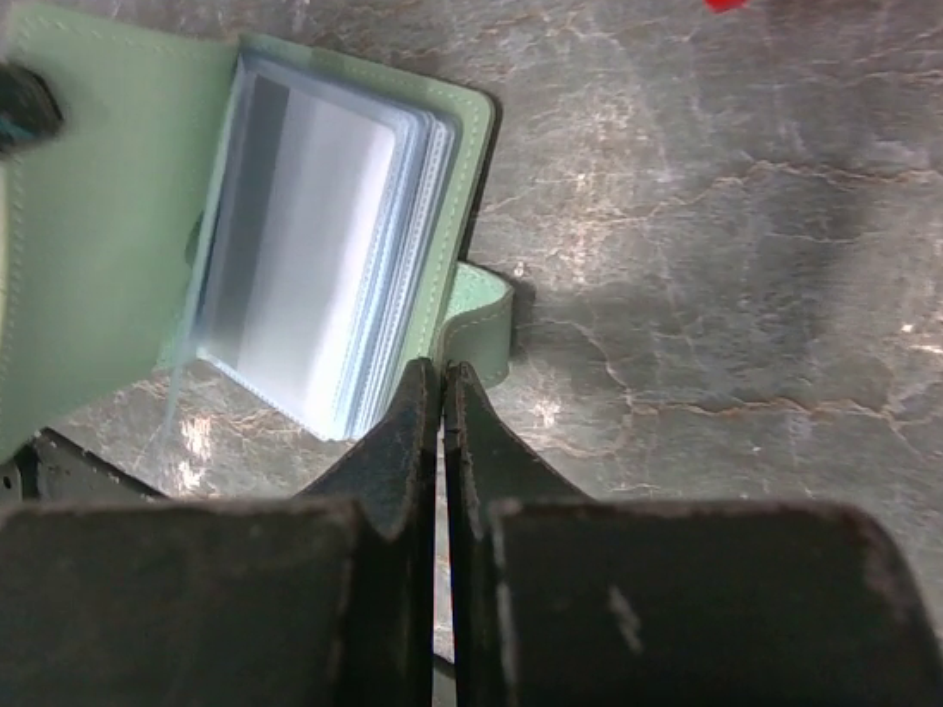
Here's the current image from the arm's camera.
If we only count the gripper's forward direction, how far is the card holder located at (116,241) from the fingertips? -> ~1.3 in
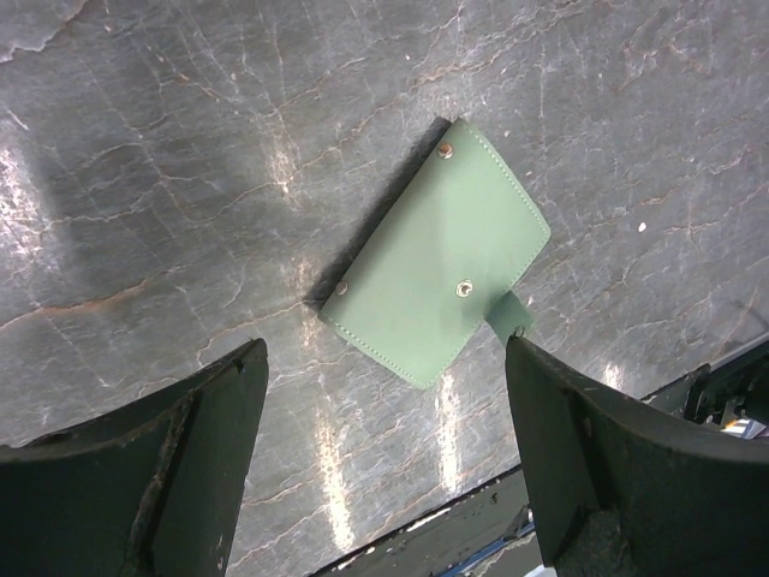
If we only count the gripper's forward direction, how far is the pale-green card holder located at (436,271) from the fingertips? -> ~2.4 in
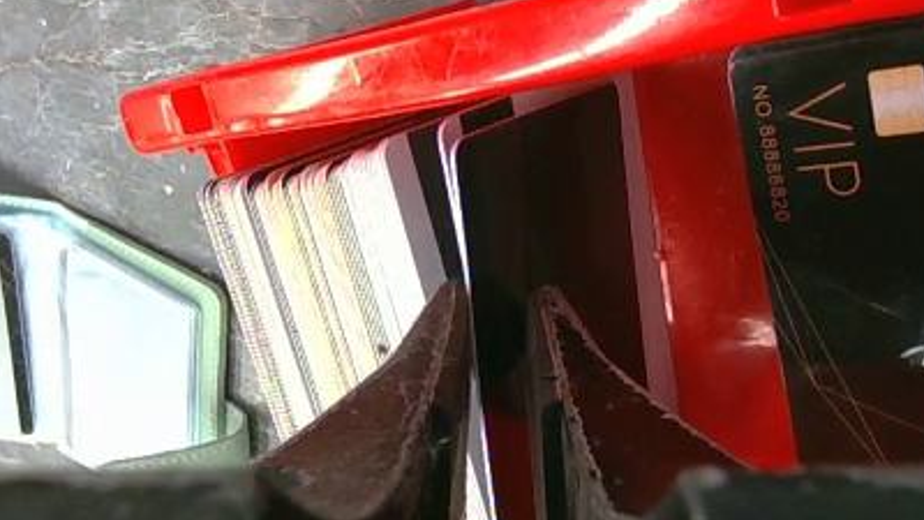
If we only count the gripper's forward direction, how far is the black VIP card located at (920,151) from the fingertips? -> ~0.6 in
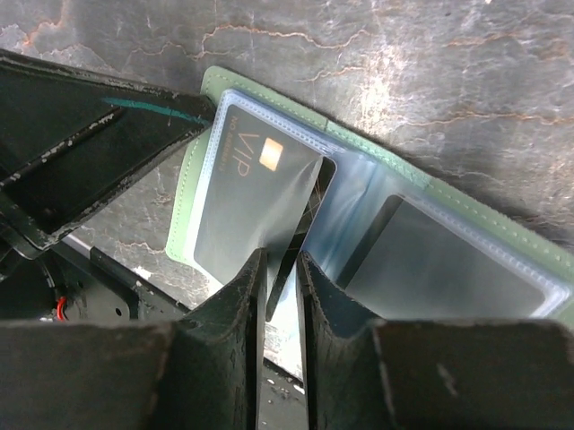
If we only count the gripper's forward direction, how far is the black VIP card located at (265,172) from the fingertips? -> ~0.9 in
